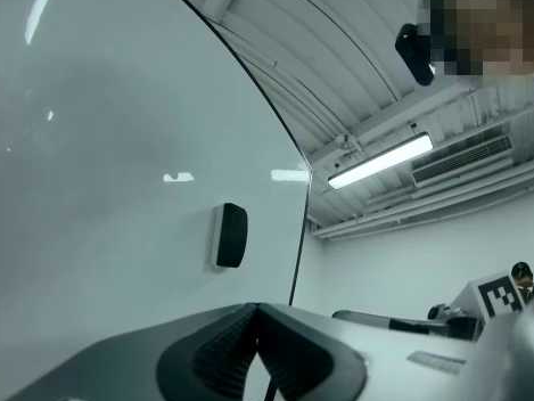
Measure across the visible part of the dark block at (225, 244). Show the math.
Real size ≈ 11.6 cm
Endpoints: (223, 268), (231, 202)
Apparent size = sqrt((231 - 223)^2 + (268 - 202)^2) = 66 px
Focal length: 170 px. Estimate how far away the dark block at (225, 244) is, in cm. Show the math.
Distance = focal length * real size / apparent size = 170 * 11.6 / 66 = 29.9 cm
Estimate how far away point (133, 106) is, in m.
0.181
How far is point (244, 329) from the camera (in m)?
0.092
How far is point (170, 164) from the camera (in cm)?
23.0
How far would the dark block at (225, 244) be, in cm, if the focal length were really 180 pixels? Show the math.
Distance = focal length * real size / apparent size = 180 * 11.6 / 66 = 31.6 cm
